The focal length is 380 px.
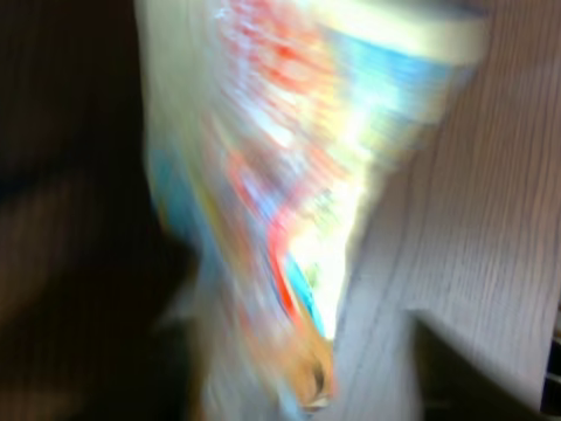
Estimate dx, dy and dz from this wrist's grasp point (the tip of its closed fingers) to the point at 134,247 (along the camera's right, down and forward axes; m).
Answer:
(-0.068, -0.018, 0.077)

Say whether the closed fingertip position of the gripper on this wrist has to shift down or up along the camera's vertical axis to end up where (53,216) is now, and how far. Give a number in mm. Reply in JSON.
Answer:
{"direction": "up", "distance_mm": 32}

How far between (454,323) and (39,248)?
0.839 feet

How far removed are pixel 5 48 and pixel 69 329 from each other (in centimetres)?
11.5

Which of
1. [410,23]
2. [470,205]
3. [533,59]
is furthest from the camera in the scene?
[533,59]

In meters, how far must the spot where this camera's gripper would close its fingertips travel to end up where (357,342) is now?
0.15

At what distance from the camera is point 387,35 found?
8.10 inches

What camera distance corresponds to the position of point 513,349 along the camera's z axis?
299mm

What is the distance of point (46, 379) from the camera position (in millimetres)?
160

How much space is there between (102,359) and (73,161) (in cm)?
8.7

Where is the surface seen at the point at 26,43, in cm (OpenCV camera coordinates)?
(-9.9, -6.5, 14.9)

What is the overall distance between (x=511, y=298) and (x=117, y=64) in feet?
1.03

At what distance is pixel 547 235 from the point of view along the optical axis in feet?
1.02

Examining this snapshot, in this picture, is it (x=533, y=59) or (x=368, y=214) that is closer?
(x=368, y=214)

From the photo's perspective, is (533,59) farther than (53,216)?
Yes

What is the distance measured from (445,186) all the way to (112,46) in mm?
214

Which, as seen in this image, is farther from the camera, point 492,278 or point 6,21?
point 492,278

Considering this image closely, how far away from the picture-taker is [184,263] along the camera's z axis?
0.18 metres

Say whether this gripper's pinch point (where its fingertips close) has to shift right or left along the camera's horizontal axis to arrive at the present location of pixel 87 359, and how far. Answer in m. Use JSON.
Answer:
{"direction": "left", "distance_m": 0.087}

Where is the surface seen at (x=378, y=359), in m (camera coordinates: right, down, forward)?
(0.062, 0.094, 0.238)

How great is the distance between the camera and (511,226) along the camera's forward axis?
289 mm

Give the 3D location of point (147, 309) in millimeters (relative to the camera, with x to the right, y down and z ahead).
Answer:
(-61, 45, 176)

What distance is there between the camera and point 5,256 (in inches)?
6.05

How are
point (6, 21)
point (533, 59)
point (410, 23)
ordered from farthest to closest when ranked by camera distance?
1. point (533, 59)
2. point (410, 23)
3. point (6, 21)

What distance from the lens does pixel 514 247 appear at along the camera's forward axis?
29.2 centimetres

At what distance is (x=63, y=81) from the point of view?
0.510ft

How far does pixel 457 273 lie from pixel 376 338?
80 mm
